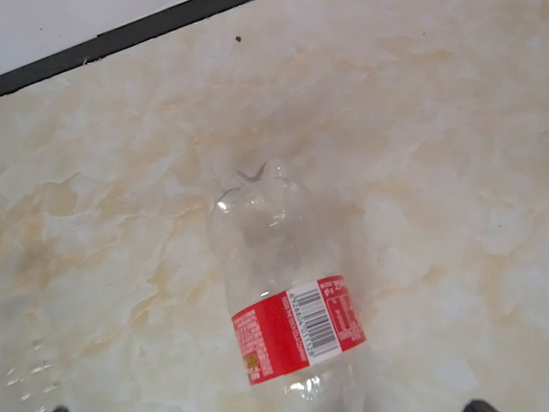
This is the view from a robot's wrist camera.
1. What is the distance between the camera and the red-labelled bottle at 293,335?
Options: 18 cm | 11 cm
18 cm
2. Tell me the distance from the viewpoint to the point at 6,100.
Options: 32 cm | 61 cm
32 cm
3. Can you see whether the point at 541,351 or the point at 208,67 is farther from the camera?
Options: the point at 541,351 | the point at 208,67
the point at 208,67
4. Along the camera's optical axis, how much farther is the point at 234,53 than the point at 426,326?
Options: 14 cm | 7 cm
7 cm
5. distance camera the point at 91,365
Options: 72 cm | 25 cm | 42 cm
25 cm
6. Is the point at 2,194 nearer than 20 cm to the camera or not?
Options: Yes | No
No
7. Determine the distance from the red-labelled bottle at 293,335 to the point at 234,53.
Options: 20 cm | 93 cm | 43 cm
20 cm
